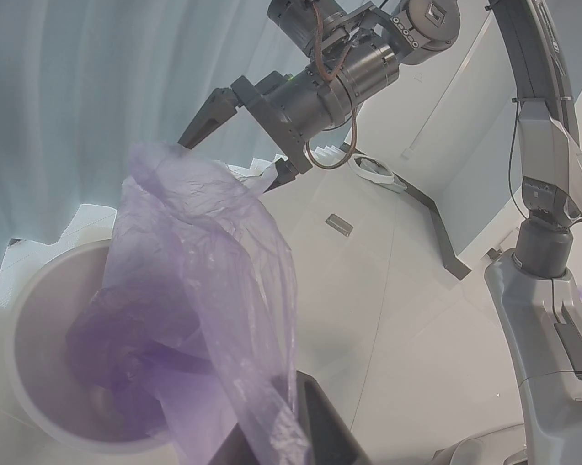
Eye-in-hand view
How far from the camera would you say point (136, 97) is?
A. 7.3 inches
B. 15.4 inches
-> B.
For this image, determine the depth of point (442, 116).
A. 100.1 inches
B. 69.6 inches
-> B.
How do point (144, 77) and point (473, 251) compare, which is closer to the camera?
A. point (473, 251)
B. point (144, 77)
-> B.
what's the gap in depth from point (494, 271) to point (472, 415)
A. 7.4 inches
B. 10.6 inches
C. 5.1 inches
-> A.
Let me know the depth of point (476, 330).
A. 67.0 inches
B. 34.3 inches
C. 17.5 inches
-> B.
